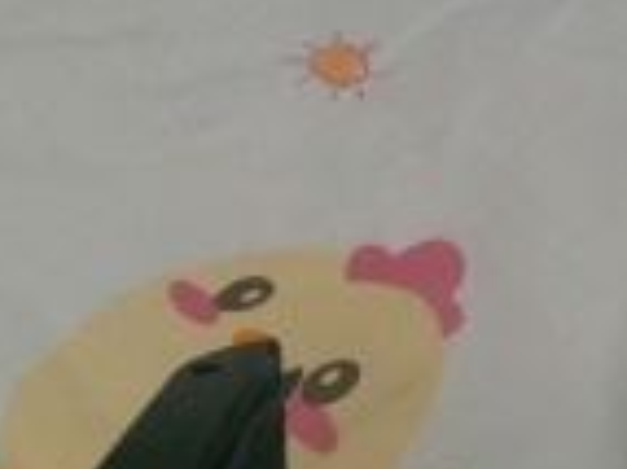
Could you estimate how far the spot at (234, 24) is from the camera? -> 273 mm
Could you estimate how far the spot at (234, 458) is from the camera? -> 79 mm
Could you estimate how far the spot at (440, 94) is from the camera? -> 246 mm
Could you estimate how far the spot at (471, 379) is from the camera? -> 187 mm
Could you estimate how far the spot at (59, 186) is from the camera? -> 237 mm
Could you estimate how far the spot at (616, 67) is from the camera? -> 244 mm
